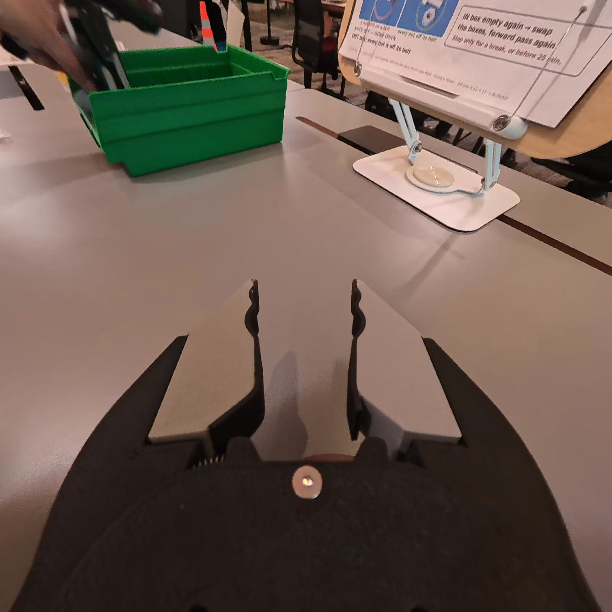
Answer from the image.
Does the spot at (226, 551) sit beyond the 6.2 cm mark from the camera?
No
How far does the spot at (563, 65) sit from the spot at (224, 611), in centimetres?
About 35.6 cm
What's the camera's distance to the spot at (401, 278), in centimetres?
About 28.2 cm
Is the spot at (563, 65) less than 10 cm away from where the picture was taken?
No
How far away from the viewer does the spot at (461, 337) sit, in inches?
About 9.4 in
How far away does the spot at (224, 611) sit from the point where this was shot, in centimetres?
About 3.6 cm
